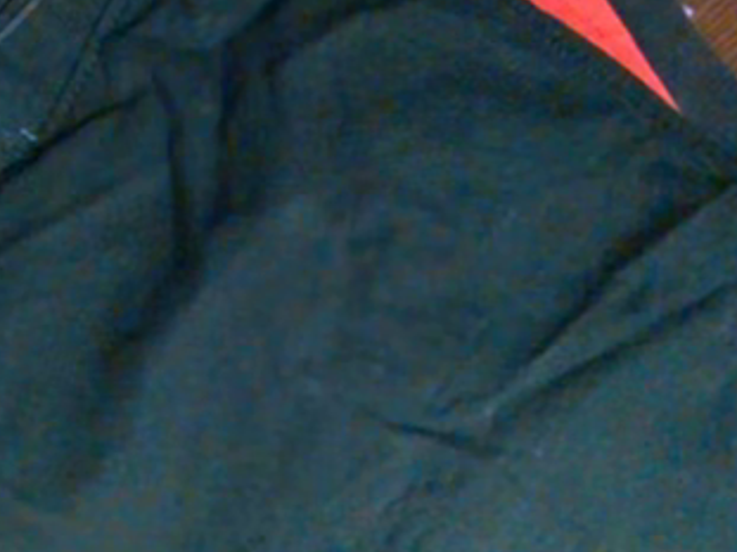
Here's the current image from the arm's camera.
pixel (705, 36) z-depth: 337 millimetres
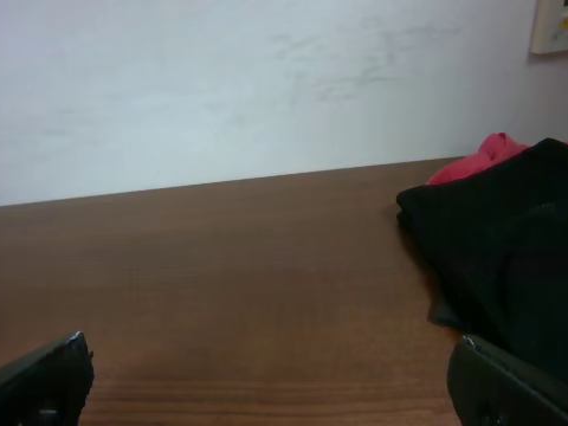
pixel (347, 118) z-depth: 601 millimetres
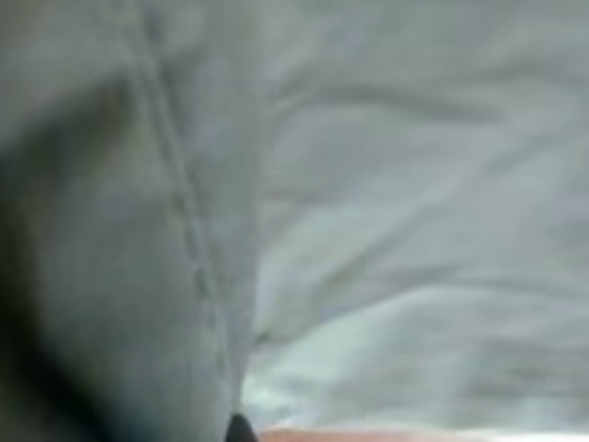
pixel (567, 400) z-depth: 397 millimetres
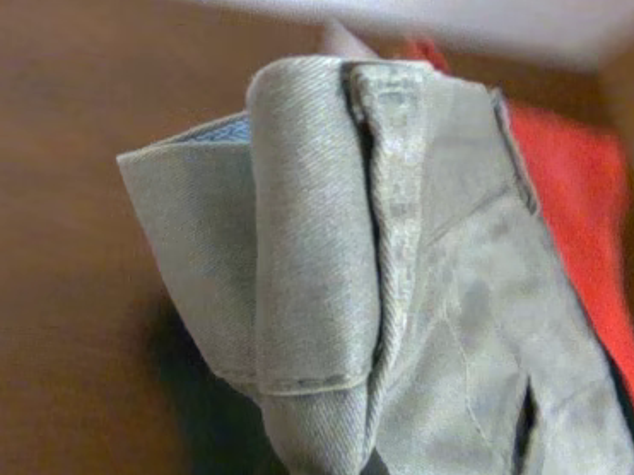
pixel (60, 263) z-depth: 224 millimetres
